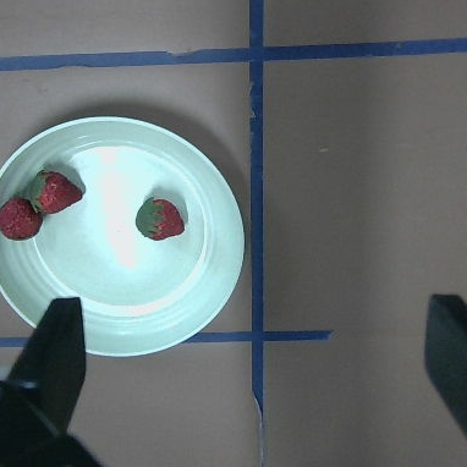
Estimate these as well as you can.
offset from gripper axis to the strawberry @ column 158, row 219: 5.6 cm to the left, then 4.8 cm down
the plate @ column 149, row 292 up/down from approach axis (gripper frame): 12.1 cm down
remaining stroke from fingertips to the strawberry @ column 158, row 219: 25.0 cm
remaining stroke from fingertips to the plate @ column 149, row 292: 28.5 cm
